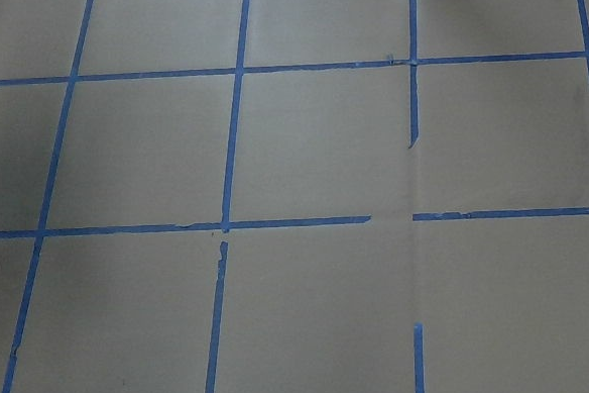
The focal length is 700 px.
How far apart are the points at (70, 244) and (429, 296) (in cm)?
46.2
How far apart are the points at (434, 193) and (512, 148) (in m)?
0.121
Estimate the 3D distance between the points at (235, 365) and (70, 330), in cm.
21.0
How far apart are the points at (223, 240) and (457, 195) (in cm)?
30.1
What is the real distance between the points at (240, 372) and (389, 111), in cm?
39.0
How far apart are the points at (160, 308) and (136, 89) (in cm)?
33.1
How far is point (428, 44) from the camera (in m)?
0.991
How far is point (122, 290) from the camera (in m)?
0.865
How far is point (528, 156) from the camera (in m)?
0.910
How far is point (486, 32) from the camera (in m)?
0.995
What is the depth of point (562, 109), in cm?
93.9
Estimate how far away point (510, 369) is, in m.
0.800
